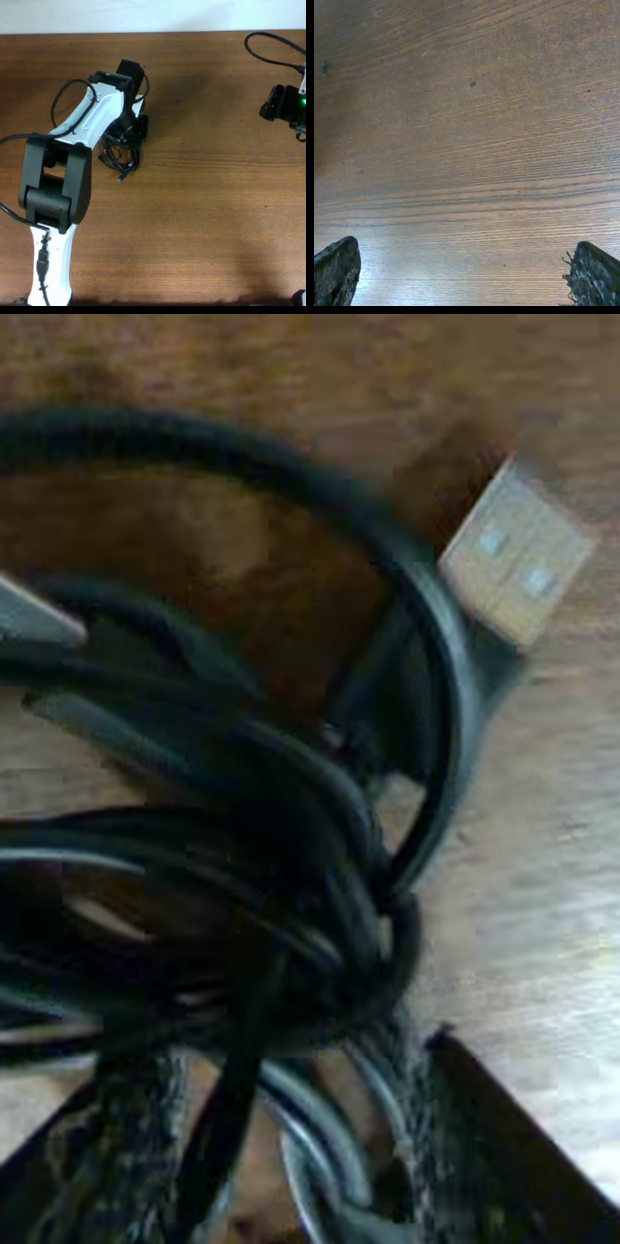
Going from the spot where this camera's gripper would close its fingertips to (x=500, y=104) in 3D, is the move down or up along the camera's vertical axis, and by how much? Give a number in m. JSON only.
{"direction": "up", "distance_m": 0.079}

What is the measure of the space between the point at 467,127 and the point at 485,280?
161 mm

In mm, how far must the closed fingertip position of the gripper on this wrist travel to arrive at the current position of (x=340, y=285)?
40

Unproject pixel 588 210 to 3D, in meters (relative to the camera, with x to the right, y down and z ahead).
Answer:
(0.108, 0.051, 0.243)

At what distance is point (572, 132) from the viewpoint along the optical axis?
23.7 cm

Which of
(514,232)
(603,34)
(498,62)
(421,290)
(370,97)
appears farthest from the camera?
(421,290)

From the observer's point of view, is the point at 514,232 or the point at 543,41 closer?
the point at 543,41

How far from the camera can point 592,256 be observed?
0.082 meters

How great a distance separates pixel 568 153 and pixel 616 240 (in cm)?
8.8

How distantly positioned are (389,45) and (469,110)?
4.22 inches

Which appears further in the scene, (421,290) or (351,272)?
(421,290)

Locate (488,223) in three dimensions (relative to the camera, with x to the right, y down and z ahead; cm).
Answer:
(2.2, 7.1, 27.7)

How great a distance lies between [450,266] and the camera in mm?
300

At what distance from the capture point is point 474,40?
25.1 centimetres

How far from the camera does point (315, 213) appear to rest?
35.4cm

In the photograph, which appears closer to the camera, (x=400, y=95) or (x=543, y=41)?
(x=543, y=41)

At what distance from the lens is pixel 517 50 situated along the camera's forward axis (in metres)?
0.240

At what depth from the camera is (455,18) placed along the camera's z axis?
0.253 m

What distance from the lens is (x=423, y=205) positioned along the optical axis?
299mm

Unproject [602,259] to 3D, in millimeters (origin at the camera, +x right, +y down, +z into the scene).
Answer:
(38, 30, 77)

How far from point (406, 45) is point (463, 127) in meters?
0.100

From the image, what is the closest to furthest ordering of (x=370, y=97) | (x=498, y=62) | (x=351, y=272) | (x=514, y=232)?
(x=351, y=272)
(x=498, y=62)
(x=514, y=232)
(x=370, y=97)

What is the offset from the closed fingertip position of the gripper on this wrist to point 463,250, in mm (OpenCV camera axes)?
(-4, 68, 197)

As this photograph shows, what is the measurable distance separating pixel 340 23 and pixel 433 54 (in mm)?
117

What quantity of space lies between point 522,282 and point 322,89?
30.4 centimetres

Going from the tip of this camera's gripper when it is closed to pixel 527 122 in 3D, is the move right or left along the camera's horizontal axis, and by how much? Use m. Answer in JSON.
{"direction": "right", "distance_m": 0.054}

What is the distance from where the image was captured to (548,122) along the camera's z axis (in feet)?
0.793
